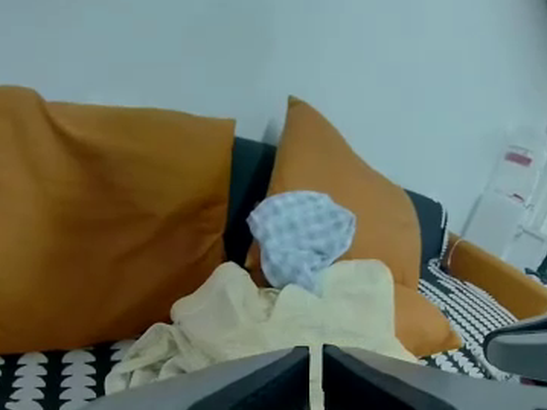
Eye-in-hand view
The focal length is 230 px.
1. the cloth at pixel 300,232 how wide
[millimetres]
roughly 123 mm
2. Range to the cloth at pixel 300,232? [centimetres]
29.5 cm.
